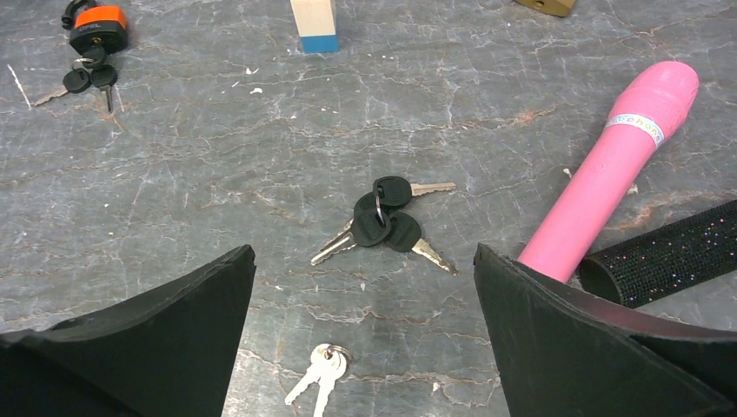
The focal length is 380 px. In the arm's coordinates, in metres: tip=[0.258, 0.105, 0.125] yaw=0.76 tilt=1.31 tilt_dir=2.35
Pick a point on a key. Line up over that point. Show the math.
Key: at (77, 82)
Going straight down, the gripper lands at: (375, 305)
Error right in the image: about -0.272 m
Error up in the image: about 0.201 m
Image right, in the arm's axes = (cos(yaw), sin(yaw)) = (cos(0.76), sin(0.76)) = (0.725, 0.689)
Image up, in the arm's axes = (-sin(yaw), cos(yaw)) = (-0.689, 0.725)
Move = error right * image right + error up * image up = -0.272 * (0.725, 0.689) + 0.201 * (-0.689, 0.725) = (-0.336, -0.042) m
Target = tip + move = (0.258, 0.105) + (-0.336, -0.042) = (-0.078, 0.063) m
Distance to move = sqrt((-0.336)^2 + (-0.042)^2) = 0.339 m
Already lined up (within 0.02 m)? 0.339 >= 0.02, so no
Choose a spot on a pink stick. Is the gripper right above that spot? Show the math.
Pink stick: at (654, 103)
Going straight down, the gripper lands at: (375, 305)
Error right in the image: about 0.197 m
Error up in the image: about 0.129 m
Image right, in the arm's axes = (cos(yaw), sin(yaw)) = (cos(0.76), sin(0.76)) = (0.725, 0.689)
Image up, in the arm's axes = (-sin(yaw), cos(yaw)) = (-0.689, 0.725)
Move = error right * image right + error up * image up = 0.197 * (0.725, 0.689) + 0.129 * (-0.689, 0.725) = (0.054, 0.229) m
Target = tip + move = (0.258, 0.105) + (0.054, 0.229) = (0.312, 0.334) m
Distance to move = sqrt(0.054^2 + 0.229^2) = 0.235 m
Lined up (within 0.02 m)? 0.235 >= 0.02, so no
